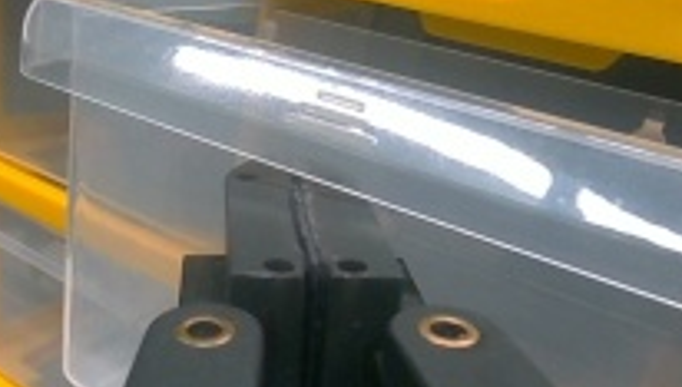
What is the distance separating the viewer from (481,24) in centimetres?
15.5

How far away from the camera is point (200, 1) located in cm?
17.2

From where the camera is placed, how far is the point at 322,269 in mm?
87

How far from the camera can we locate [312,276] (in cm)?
8.8

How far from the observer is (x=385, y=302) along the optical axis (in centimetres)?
8.5

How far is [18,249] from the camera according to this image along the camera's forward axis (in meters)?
0.237

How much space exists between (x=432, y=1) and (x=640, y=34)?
39 mm

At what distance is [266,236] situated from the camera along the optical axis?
0.093m

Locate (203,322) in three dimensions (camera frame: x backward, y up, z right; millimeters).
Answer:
(-76, -14, -15)

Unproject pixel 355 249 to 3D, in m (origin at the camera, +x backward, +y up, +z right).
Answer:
(-0.090, -0.007, 0.001)

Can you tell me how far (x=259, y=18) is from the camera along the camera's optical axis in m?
0.179

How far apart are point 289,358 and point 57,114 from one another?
0.585 feet

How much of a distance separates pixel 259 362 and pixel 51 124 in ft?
0.631

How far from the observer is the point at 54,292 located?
0.250 metres

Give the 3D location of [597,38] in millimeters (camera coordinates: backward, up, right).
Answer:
(-140, 28, 46)
